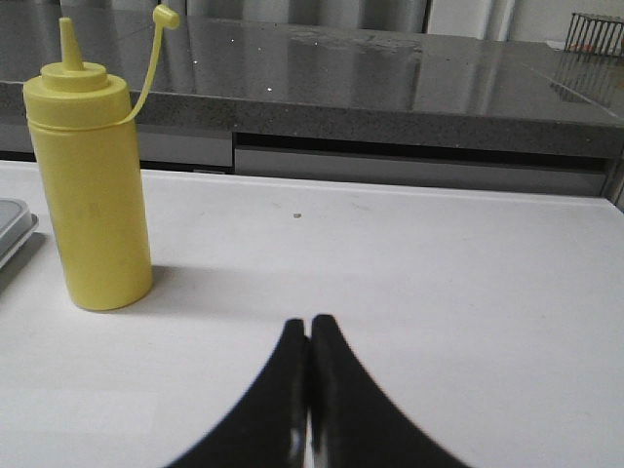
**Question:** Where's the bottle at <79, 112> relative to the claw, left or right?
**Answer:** Left

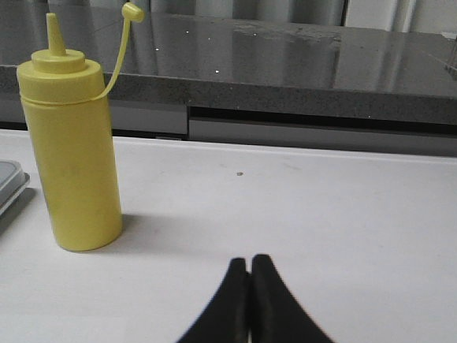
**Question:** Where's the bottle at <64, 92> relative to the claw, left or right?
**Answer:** Left

